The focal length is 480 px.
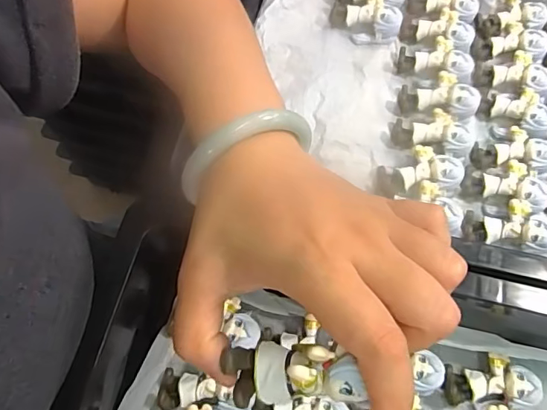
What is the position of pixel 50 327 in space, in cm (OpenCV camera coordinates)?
(-10.4, 5.7, 22.7)

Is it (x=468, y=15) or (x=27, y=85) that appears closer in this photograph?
(x=27, y=85)

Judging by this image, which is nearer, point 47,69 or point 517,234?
point 47,69

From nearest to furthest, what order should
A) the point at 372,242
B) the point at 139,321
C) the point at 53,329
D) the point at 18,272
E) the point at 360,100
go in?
the point at 372,242 < the point at 18,272 < the point at 53,329 < the point at 139,321 < the point at 360,100

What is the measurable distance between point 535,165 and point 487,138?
5.1cm

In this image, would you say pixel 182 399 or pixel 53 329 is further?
pixel 182 399

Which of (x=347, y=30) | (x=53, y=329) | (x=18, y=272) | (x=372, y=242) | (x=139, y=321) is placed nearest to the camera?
(x=372, y=242)

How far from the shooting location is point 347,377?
16.8cm

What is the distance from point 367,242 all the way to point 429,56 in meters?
0.287

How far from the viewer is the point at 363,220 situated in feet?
0.590

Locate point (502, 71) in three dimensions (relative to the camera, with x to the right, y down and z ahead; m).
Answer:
(0.196, -0.114, 0.398)

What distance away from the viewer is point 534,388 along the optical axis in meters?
0.315

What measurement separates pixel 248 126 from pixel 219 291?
0.071 metres

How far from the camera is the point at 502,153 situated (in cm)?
36.9

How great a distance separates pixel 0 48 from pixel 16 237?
8.9 centimetres

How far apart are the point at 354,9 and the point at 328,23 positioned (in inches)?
1.08

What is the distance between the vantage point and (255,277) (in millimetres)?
179

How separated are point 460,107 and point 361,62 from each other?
9.4 cm

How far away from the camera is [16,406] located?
21.7cm

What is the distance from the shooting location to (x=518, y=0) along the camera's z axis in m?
0.422

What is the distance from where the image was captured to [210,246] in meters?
0.188

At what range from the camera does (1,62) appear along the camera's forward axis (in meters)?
0.223

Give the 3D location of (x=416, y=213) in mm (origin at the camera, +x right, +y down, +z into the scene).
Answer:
(58, 3, 190)
